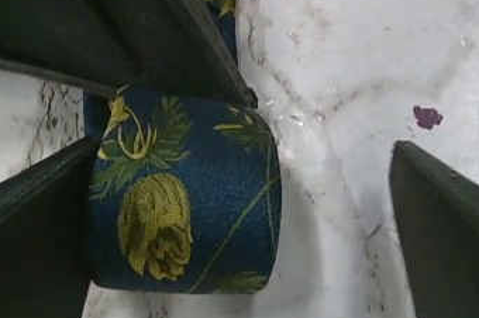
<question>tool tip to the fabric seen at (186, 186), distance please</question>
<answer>I'd put it at 0.023 metres.</answer>
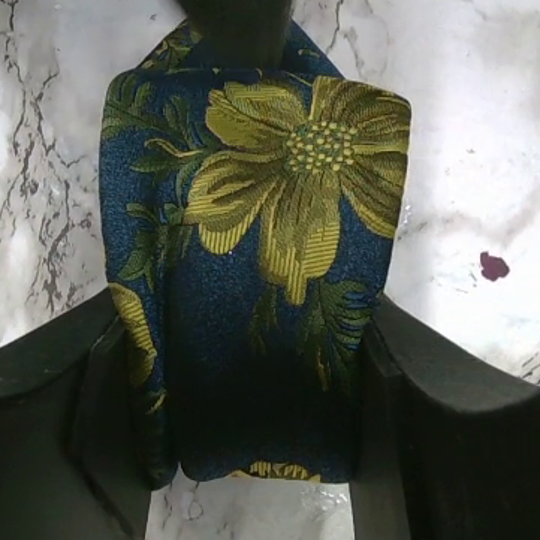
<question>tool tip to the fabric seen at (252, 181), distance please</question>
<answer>I'd put it at 0.056 metres.</answer>
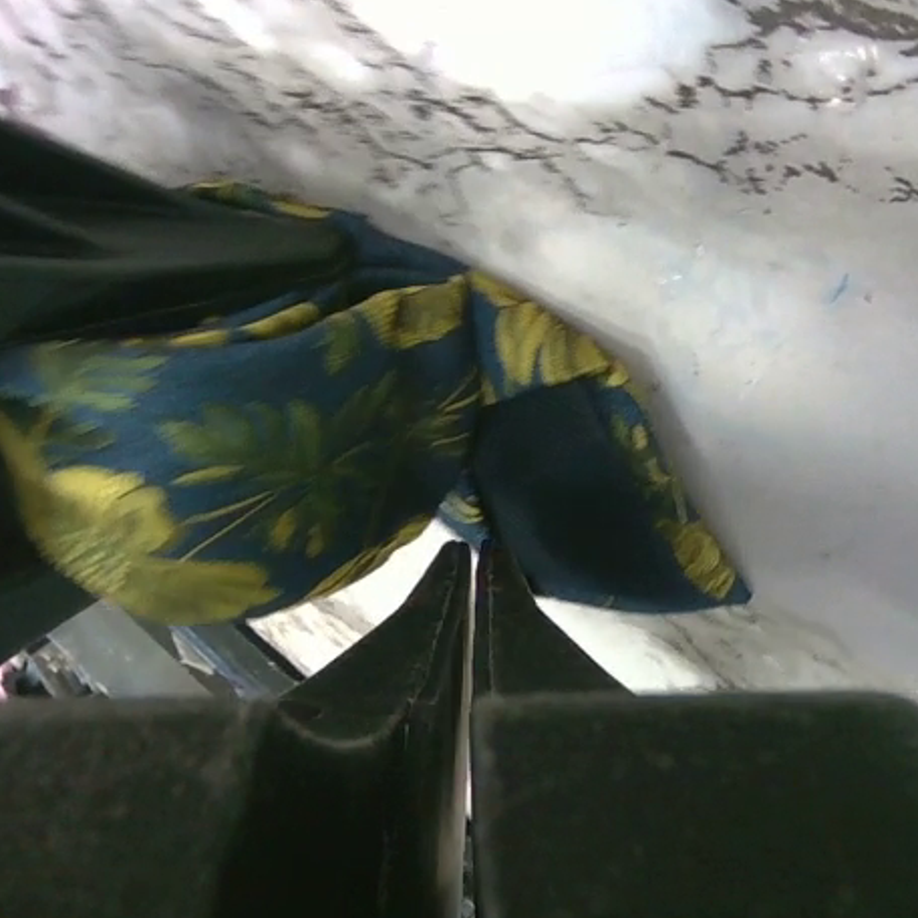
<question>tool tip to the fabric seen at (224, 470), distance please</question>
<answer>I'd put it at 0.053 metres.</answer>
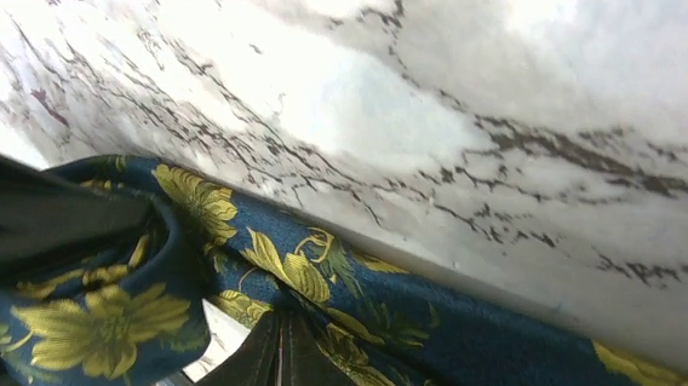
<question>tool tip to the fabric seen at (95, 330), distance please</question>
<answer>I'd put it at 0.055 metres.</answer>
